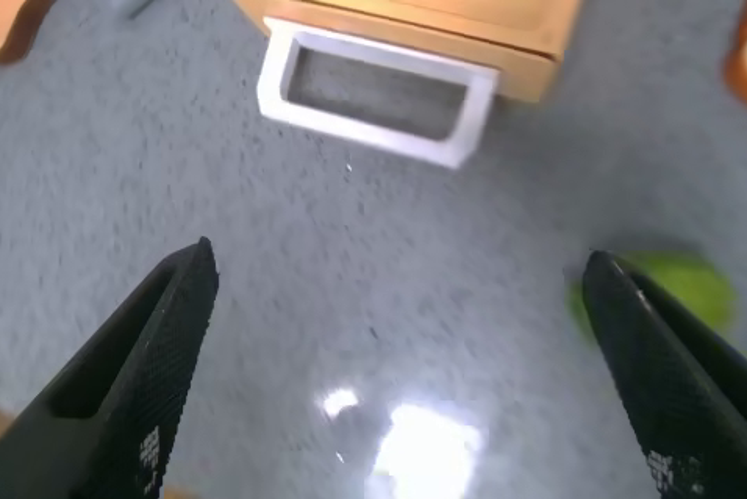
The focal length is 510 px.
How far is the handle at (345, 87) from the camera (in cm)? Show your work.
Physical span ≈ 14.5 cm
Endpoints: (262, 67), (484, 121)
Span in pixels = √((484 - 262)² + (121 - 67)²) = 228 px
Distance from the camera = focal length × physical span / span in pixels = 510 × 14.5 / 228 = 32.4 cm
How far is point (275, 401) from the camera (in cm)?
37.7
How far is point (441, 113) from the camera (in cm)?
34.5
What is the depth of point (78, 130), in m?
0.404
